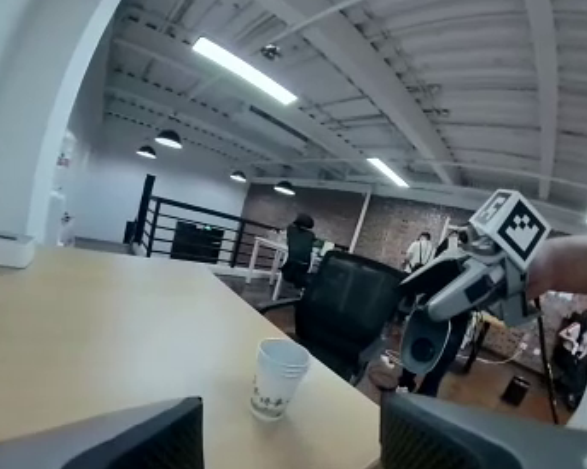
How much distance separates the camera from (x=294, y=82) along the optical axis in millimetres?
3415

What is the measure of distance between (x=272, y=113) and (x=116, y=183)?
3347mm

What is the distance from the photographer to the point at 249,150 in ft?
18.409

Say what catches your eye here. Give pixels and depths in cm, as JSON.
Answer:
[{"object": "cup", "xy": [277, 382], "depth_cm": 29.9}]

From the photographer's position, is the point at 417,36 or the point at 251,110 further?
the point at 251,110

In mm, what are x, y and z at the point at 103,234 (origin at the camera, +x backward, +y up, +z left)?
(-4495, 77, 3837)

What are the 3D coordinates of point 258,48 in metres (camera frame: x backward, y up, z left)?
(-2.806, 2.271, 0.401)

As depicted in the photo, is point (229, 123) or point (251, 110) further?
point (229, 123)

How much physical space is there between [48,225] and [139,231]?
285.0 cm

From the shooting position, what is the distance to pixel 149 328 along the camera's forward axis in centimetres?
46.4

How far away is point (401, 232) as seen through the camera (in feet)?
16.285

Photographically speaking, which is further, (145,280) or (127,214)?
(127,214)

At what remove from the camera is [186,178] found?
17.000 ft

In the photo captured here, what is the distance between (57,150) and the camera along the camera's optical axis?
3.895ft

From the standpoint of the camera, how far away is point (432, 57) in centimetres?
209.0

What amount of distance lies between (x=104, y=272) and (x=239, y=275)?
3.974 meters

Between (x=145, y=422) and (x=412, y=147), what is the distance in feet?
15.725

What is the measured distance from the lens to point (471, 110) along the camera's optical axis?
2.551 metres
